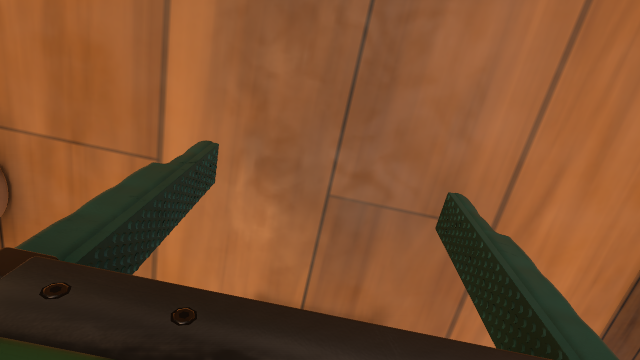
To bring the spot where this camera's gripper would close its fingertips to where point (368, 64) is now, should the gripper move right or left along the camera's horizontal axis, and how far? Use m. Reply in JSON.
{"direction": "right", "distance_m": 0.027}

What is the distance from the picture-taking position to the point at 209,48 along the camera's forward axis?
0.815ft

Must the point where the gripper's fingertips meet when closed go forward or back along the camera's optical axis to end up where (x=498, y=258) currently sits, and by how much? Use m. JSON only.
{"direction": "back", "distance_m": 0.066}

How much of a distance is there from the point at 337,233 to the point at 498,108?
0.15 m

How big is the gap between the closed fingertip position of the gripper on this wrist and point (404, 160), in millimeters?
84

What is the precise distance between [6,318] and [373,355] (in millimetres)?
63

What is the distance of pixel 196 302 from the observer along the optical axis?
0.07 m

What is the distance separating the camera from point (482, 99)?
9.87 inches

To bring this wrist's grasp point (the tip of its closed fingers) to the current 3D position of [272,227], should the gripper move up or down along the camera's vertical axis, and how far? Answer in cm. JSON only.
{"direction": "down", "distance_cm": 3.4}

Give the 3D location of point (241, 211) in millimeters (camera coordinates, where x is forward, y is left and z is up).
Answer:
(290, 62, -25)

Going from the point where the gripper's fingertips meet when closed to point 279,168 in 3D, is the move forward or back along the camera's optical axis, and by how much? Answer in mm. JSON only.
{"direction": "forward", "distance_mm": 67}

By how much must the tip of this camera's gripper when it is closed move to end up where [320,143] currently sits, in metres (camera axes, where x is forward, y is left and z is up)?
(0.059, 0.005, 0.030)

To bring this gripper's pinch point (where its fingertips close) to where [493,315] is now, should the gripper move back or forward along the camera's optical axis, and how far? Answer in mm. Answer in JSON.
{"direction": "back", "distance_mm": 73}

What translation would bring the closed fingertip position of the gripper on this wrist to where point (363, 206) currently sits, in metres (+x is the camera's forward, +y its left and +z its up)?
(0.075, -0.028, -0.016)

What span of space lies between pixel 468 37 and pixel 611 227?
0.601 ft

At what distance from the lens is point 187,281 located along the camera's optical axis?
12.44 inches

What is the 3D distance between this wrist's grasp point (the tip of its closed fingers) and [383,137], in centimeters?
7.6

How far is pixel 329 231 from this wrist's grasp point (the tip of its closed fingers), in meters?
0.09

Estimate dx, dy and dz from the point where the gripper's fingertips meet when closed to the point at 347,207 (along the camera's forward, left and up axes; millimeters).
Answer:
(76, -16, -17)

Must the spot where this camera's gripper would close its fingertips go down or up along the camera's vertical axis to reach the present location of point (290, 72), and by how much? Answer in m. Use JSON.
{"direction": "up", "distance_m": 0.077}
